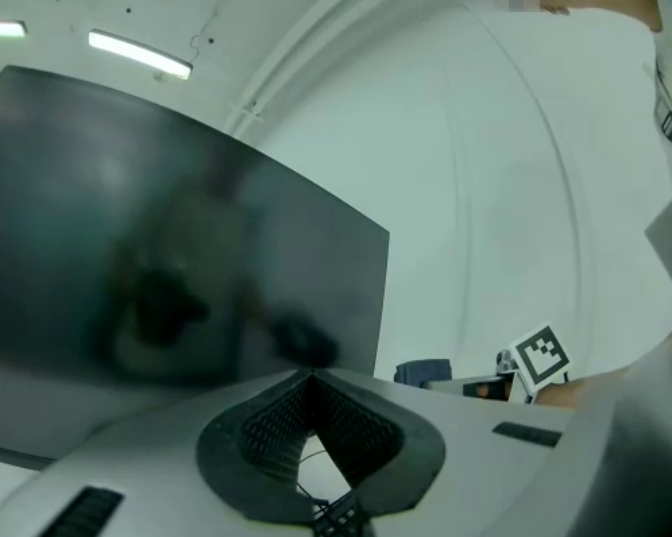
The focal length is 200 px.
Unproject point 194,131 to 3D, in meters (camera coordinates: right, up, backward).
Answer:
(-0.130, 0.133, -0.145)

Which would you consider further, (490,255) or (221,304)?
(490,255)

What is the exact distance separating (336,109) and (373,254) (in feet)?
4.541

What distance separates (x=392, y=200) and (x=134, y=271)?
0.783 m

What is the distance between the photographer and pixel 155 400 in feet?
0.392

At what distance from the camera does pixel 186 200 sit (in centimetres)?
14.6

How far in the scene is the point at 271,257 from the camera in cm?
21.3

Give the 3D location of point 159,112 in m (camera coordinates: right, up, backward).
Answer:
(-0.155, 0.146, -0.117)

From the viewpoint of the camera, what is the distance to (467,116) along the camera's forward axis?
1.911 feet

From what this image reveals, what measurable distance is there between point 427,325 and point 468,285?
0.523 feet

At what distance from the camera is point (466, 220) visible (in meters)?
0.547

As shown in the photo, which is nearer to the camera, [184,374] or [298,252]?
[184,374]

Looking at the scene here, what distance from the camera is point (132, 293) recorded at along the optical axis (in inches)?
4.51

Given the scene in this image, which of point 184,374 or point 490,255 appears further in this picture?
point 490,255

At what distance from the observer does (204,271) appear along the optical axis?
6.30 inches

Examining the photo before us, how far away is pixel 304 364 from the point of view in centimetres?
24.6

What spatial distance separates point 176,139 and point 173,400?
24.2 cm

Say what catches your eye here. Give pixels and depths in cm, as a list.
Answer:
- monitor (146, 265): 12.3 cm
